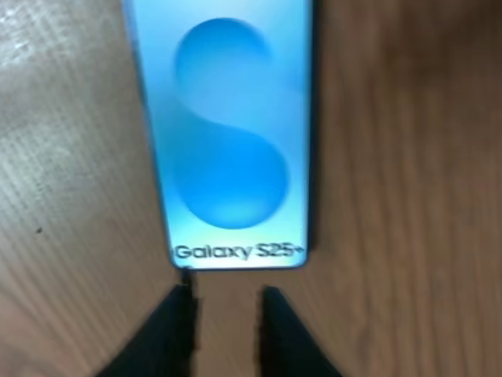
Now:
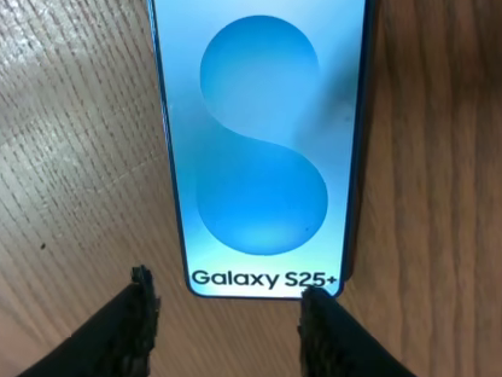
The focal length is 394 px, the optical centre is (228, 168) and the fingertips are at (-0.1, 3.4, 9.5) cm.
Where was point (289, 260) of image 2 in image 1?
[259, 232]
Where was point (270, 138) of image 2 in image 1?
[238, 123]
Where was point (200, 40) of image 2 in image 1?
[173, 40]
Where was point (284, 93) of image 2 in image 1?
[246, 84]
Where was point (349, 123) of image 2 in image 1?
[303, 109]
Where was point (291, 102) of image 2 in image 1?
[253, 91]
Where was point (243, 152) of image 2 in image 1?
[214, 137]
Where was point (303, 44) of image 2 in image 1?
[260, 42]
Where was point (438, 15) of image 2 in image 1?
[370, 14]
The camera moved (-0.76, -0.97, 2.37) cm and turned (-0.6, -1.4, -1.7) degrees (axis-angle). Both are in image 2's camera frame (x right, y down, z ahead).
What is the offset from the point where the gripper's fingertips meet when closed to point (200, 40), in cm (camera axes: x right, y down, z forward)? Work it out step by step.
In image 1: (173, 40)
Lens distortion: small
With the camera's turn undone = (173, 40) rotated by (0.6, 1.4, 1.7) degrees = (186, 34)
Disparity in x = 186 − 200 = -14 px
Pixels from centre = 186 − 228 = -42 px
Depth = (focal length × move right − pixels from centre × move ahead) ÷ disparity = (394 × (-0.76) − (-42) × 2.37) ÷ (-14) = (-299.44 − (-99.54)) ÷ (-14) = -199.9 ÷ (-14) = 14.3 cm
Right of the camera = (x − centre x) × depth ÷ focal length = (200 − 228) × 14.3 ÷ 394 = -1.0 cm
Down from the camera = (y − centre y) × depth ÷ focal length = (40 − 168) × 14.3 ÷ 394 = -4.6 cm
Offset = (right, down, depth) − fingertips = (-1.0, -4.6, 14.3) − (-0.1, 3.4, 9.5) = (-0.9, -8.0, 4.8) cm
Between the fingers? no
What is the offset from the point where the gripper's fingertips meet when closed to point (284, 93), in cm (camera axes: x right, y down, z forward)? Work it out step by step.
In image 1: (246, 84)
Lens distortion: small
With the camera's turn undone = (246, 84) rotated by (0.6, 1.4, 1.7) degrees = (258, 80)
Disparity in x = 258 − 284 = -26 px
Pixels from centre = 258 − 228 = 30 px
Depth = (focal length × move right − pixels from centre × move ahead) ÷ disparity = (394 × (-0.76) − 30 × 2.37) ÷ (-26) = (-299.44 − 71.1) ÷ (-26) = -370.54 ÷ (-26) = 14.3 cm
Right of the camera = (x − centre x) × depth ÷ focal length = (284 − 228) × 14.3 ÷ 394 = 2.0 cm
Down from the camera = (y − centre y) × depth ÷ focal length = (93 − 168) × 14.3 ÷ 394 = -2.7 cm
Offset = (right, down, depth) − fingertips = (2.0, -2.7, 14.3) − (-0.1, 3.4, 9.5) = (2.1, -6.1, 4.8) cm
Between the fingers? no
